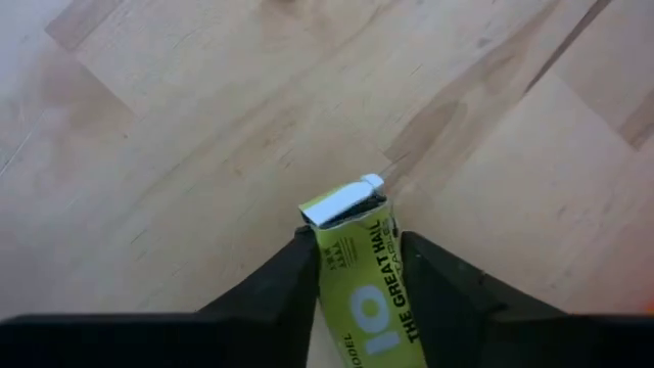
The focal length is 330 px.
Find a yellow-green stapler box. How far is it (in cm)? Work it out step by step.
Location: (360, 276)
Opposite edges: (320, 287), (402, 269)
Size in the image = √((402 − 320)² + (287 − 269)²) = 84 px
True size ≈ 2.4 cm
Depth = focal length × true size ÷ size in the image = 330 × 2.4 ÷ 84 = 9.4 cm
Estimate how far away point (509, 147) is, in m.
0.111
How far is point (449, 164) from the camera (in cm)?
11.0
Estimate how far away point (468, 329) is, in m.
0.063
